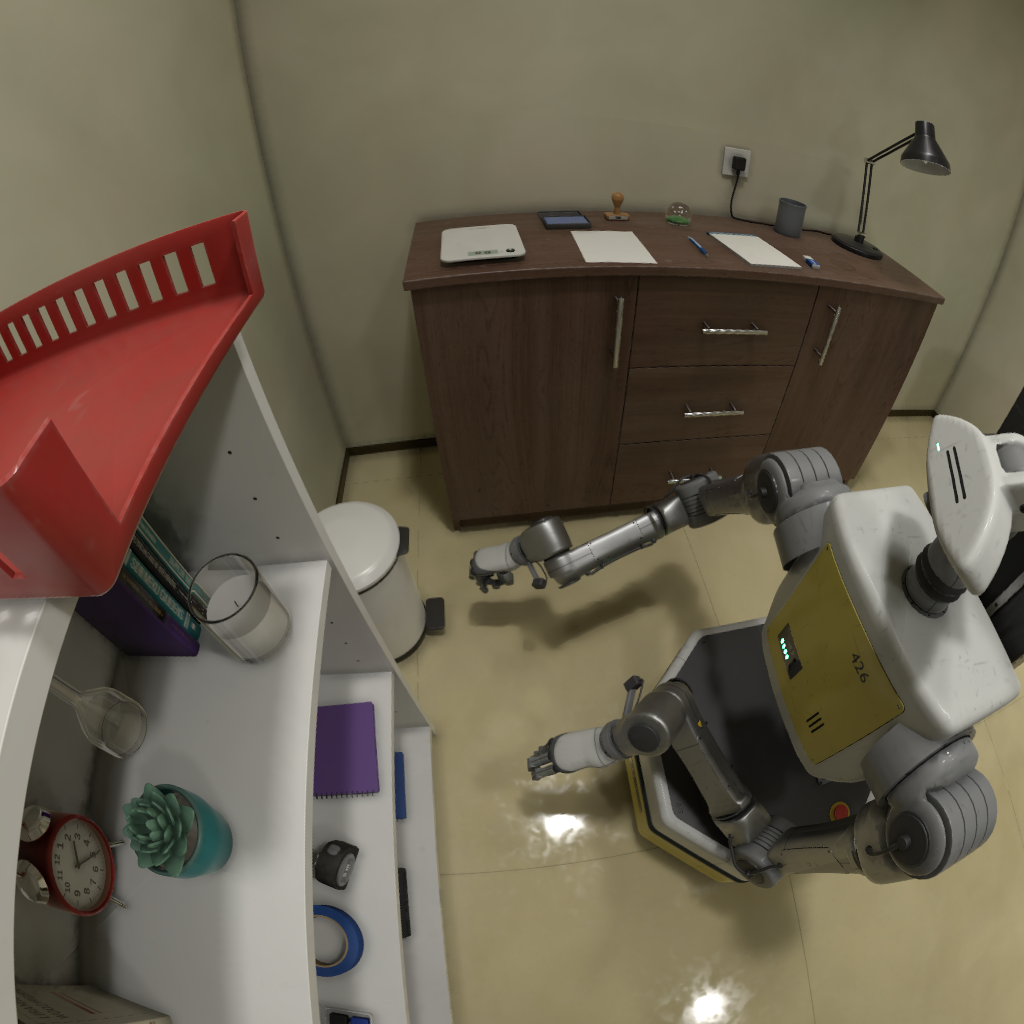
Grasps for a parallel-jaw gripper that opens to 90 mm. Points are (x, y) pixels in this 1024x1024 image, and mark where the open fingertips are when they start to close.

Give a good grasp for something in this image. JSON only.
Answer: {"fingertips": [[169, 881], [175, 778]]}

